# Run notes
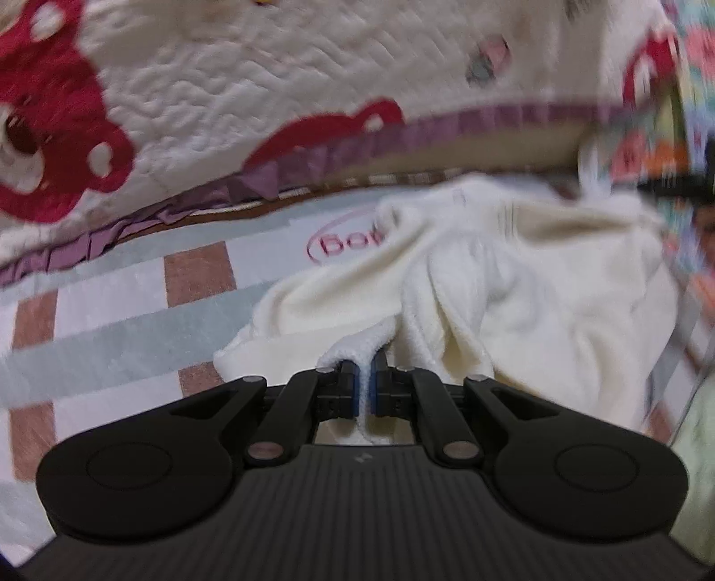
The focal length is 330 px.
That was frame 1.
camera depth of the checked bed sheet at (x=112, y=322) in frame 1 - 24 cm
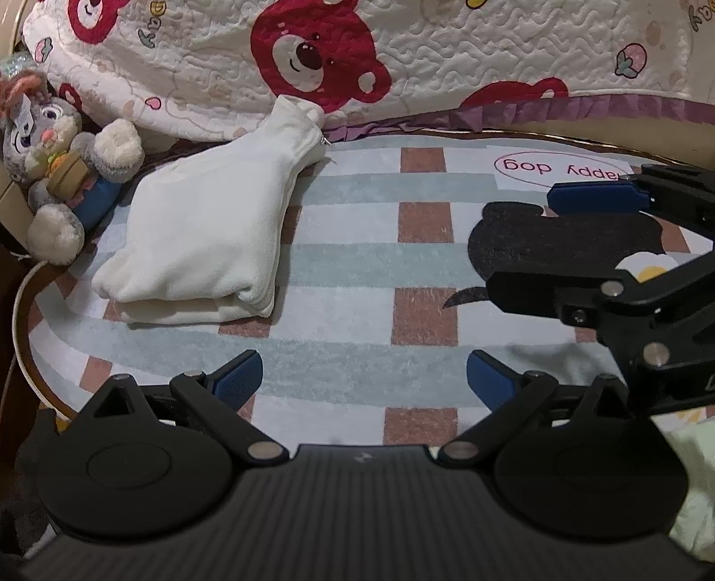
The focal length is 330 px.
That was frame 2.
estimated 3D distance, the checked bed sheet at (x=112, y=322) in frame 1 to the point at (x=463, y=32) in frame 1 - 49 cm
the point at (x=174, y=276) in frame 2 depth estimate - 33 cm
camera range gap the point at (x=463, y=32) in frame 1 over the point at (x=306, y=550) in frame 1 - 27 cm
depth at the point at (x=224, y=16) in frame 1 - 21 cm
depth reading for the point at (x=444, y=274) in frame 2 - 38 cm
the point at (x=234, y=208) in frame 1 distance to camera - 36 cm
